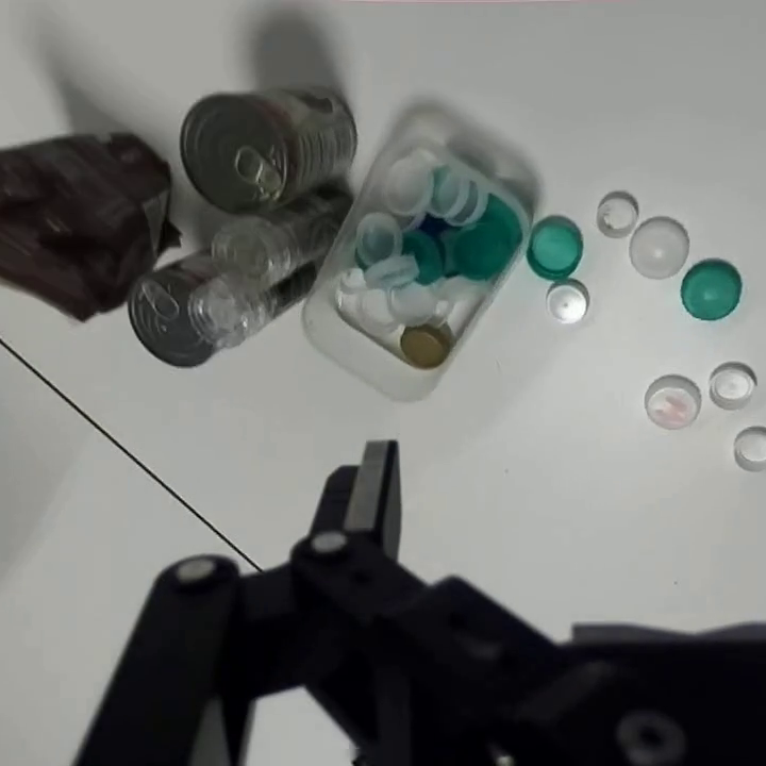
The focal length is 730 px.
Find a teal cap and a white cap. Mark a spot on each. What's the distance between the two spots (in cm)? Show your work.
Teal cap: at (711, 285), depth ~ 49.6 cm
White cap: at (673, 392), depth ~ 54.1 cm
Difference across the image ~ 7.4 cm
Depth difference = 54.1 - 49.6 = 4.5 cm
Total distance = sqrt(difference across the image**2 + depth difference**2) = sqrt(7.4**2 + 4.5**2) = 8.7 cm
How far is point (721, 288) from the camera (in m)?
0.496
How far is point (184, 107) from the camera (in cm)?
57.1
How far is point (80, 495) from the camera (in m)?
0.793
